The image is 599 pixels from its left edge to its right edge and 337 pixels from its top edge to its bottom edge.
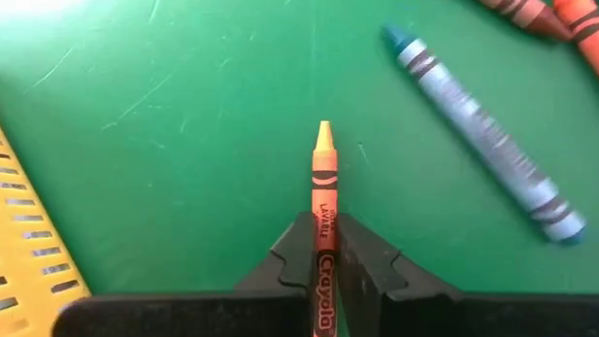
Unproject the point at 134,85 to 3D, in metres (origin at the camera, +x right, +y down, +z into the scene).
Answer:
(-0.065, -0.033, 0.124)

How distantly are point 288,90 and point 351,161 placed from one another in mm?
35

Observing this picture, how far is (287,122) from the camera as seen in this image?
0.115 meters

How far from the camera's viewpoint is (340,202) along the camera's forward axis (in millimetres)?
110

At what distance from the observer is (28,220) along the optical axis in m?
0.109

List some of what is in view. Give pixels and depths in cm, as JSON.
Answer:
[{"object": "yellow-tipped orange crayon", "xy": [322, 188], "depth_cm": 10.2}]

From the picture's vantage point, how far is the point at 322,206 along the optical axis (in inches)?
4.02

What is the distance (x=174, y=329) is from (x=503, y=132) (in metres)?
0.106

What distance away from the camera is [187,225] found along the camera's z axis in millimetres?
117

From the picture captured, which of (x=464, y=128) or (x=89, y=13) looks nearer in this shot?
(x=464, y=128)

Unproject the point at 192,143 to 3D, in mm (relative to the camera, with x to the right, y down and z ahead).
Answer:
(-40, -10, 119)

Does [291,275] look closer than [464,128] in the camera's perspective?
Yes

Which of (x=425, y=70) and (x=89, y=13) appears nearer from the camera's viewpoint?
(x=425, y=70)

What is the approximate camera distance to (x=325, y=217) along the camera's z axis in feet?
0.331

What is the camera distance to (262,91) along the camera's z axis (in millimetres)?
117

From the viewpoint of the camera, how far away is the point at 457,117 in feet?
0.335

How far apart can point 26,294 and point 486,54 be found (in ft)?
0.543

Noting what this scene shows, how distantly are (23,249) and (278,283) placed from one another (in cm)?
9.5
